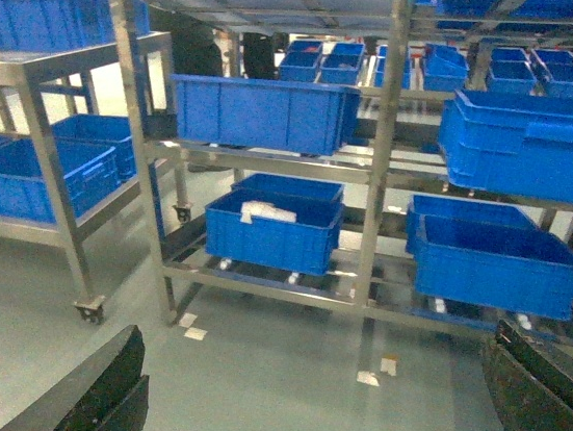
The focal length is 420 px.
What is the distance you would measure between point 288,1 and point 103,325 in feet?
3.96

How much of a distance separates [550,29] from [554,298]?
722 mm

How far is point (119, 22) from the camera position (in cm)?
101.9

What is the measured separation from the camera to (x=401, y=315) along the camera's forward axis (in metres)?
1.18

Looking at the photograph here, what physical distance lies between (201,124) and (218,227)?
1.169 ft

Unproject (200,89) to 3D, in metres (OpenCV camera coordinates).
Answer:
(-0.228, -0.332, 1.117)

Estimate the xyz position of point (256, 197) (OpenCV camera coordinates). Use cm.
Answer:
(-11.7, -6.8, 160.9)

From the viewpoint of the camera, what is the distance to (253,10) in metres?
1.19

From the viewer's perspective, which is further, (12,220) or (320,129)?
(12,220)

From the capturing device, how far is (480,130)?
0.82m

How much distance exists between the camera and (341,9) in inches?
42.88

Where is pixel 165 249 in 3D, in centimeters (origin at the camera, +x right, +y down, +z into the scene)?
(-39.1, 11.0, 135.1)

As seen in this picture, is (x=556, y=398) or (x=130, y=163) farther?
(x=130, y=163)

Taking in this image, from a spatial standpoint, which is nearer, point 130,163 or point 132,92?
point 132,92

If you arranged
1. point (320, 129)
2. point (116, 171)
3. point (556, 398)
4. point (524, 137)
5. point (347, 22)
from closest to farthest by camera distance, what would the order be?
point (556, 398) < point (524, 137) < point (320, 129) < point (347, 22) < point (116, 171)

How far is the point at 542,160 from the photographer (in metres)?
0.81

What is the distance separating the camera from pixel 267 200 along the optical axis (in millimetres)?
1616

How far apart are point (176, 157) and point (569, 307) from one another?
1.15m

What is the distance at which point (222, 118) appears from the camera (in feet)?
3.69

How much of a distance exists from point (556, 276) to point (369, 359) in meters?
0.60

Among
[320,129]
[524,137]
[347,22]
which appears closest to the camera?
[524,137]

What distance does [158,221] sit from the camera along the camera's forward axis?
1.27 meters

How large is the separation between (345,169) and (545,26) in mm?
655
